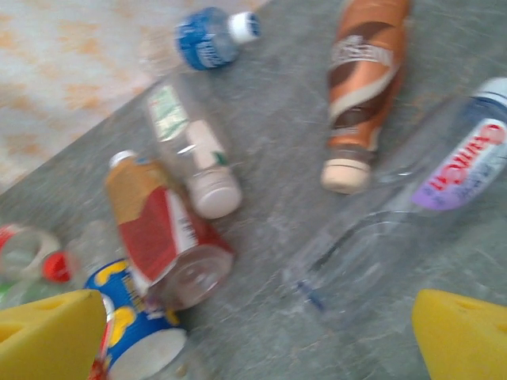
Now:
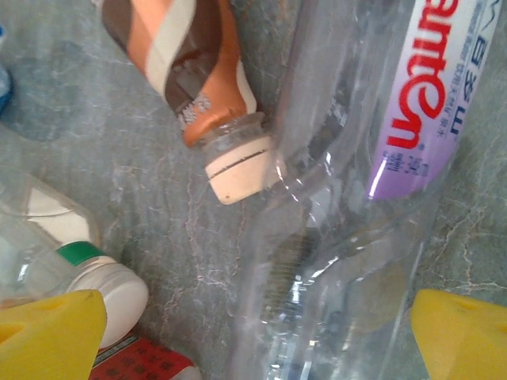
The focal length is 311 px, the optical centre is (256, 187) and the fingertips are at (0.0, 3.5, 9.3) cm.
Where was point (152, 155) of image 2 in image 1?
[291, 142]
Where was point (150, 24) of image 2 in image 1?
[354, 85]
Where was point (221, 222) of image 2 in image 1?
[306, 198]
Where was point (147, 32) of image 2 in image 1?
[350, 87]
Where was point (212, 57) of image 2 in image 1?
[368, 116]
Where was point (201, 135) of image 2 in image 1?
[339, 144]
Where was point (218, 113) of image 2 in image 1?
[354, 140]
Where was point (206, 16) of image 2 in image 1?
[381, 98]
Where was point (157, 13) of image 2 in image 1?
[360, 83]
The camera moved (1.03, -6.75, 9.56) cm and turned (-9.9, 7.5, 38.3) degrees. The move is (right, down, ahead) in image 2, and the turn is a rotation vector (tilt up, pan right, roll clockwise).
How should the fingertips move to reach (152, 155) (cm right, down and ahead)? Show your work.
Match in image 1: (291, 142)
Lens distortion: small
Corrected for the turn = (291, 142) rotated by (9.9, -7.5, -38.3) degrees = (199, 90)
Parallax in y = 90 − 155 = -65 px
Pixels from centre = 90 − 187 = -97 px
Depth = (focal length × move down − pixels from centre × move ahead) ÷ parallax = (311 × (-6.75) − (-97) × 9.56) ÷ (-65) = (-2099.25 − (-927.32)) ÷ (-65) = -1171.93 ÷ (-65) = 18.0 cm
Right of the camera = (x − centre x) × depth ÷ focal length = (152 − 256) × 18.0 ÷ 311 = -6.0 cm
Down from the camera = (y − centre y) × depth ÷ focal length = (155 − 187) × 18.0 ÷ 311 = -1.9 cm
From the fingertips = (right, down, depth) − fingertips = (-6.0, -1.9, 18.0) − (0.0, 3.5, 9.3) = (-6.0, -5.4, 8.7) cm
Would closing now pinch that exact spot? no
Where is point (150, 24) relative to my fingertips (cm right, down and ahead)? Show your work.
Match in image 1: (354, 85)
Lens distortion: small
Corrected for the turn = (354, 85) rotated by (9.9, -7.5, -38.3) degrees = (213, -2)
Parallax in x = 213 − 150 = 63 px
Pixels from centre = 213 − 256 = -43 px
Depth = (focal length × move right − pixels from centre × move ahead) ÷ parallax = (311 × 1.03 − (-43) × 9.56) ÷ 63 = (320.33 − (-411.08)) ÷ 63 = 731.41 ÷ 63 = 11.6 cm
Right of the camera = (x − centre x) × depth ÷ focal length = (150 − 256) × 11.6 ÷ 311 = -4.0 cm
Down from the camera = (y − centre y) × depth ÷ focal length = (24 − 187) × 11.6 ÷ 311 = -6.1 cm
From the fingertips = (right, down, depth) − fingertips = (-4.0, -6.1, 11.6) − (0.0, 3.5, 9.3) = (-4.0, -9.6, 2.3) cm
Would closing now pinch that exact spot? no
